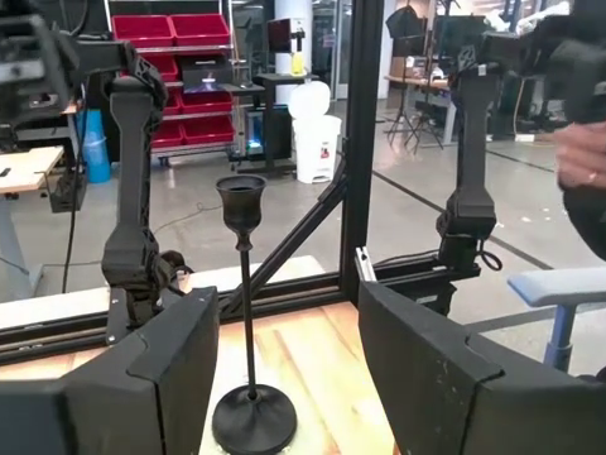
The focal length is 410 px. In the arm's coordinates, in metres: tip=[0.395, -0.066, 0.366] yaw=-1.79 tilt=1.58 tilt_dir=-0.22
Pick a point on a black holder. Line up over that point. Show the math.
Black holder: at (255, 411)
Where the gripper would land: below the picture
Gap right in the picture ~ -0.017 m
Gap up in the picture ~ 0.159 m
Picture right, in the arm's axes = (cos(yaw), sin(yaw)) = (cos(-1.79), sin(-1.79)) = (-0.217, -0.976)
Picture up, in the arm's axes = (-sin(yaw), cos(yaw)) = (0.976, -0.217)
Move = gap right * picture right + gap up * picture up = -0.017 * (-0.217, -0.976) + 0.159 * (0.976, -0.217) = (0.159, -0.018) m
Target = tip + move = (0.395, -0.066) + (0.159, -0.018) = (0.554, -0.084) m
Distance to move = sqrt(0.159**2 + (-0.018)**2) = 0.160 m
Lined up before moving (within 0.02 m)? 0.160 >= 0.02, so no
